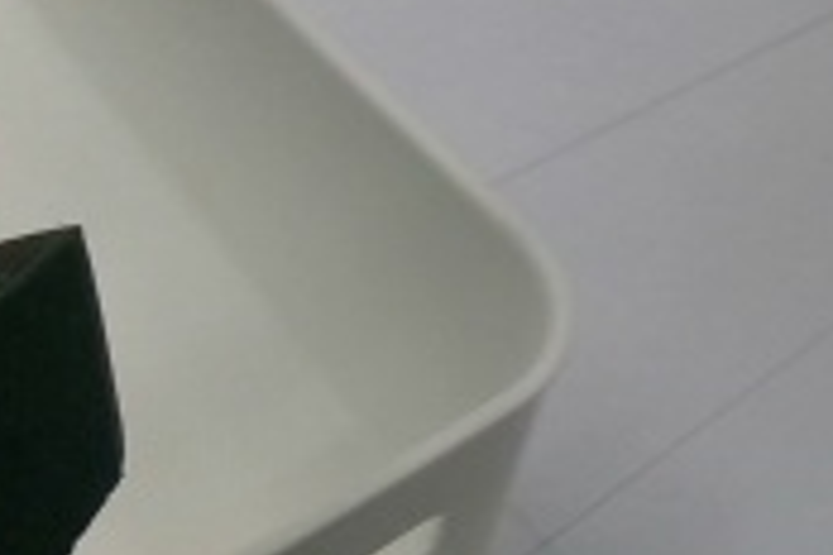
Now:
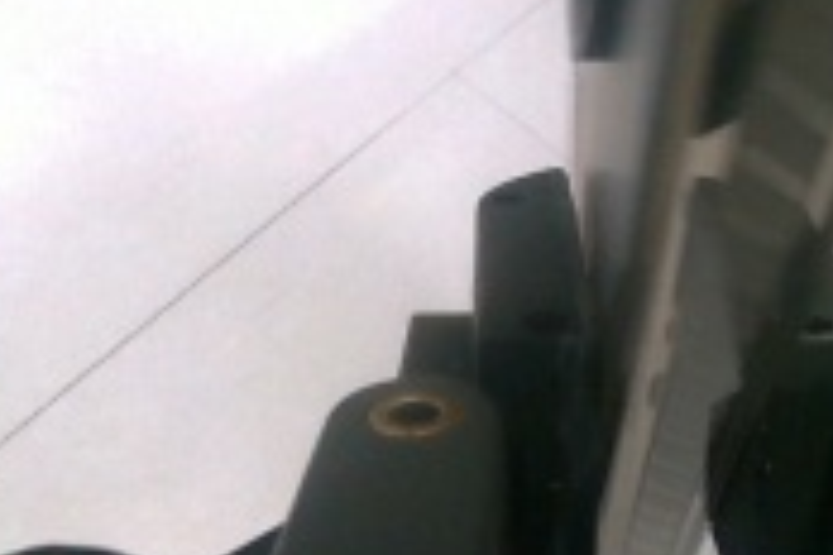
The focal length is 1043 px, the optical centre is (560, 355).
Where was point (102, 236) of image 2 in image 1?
[750, 4]
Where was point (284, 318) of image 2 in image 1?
out of view
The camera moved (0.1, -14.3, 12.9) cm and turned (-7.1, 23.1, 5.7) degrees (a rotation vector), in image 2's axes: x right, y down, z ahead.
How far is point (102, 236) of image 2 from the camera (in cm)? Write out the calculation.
In image 1: (750, 4)
Lens distortion: small
Corrected for the turn = (750, 4) rotated by (7.1, -23.1, -5.7) degrees = (277, -152)
Parallax in y = -152 - 236 = -388 px
Pixels from centre = -152 - 355 = -507 px
Depth = (focal length · move down - pixels from centre · move ahead) / parallax = (1043 · (-14.3) - (-507) · 12.9) / (-388) = (-14914.9 - (-6540.3)) / (-388) = -8374.6 / (-388) = 21.6 cm
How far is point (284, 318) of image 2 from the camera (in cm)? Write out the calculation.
In image 1: out of view, so can't triangulate
Depth ≈ 22.1 cm
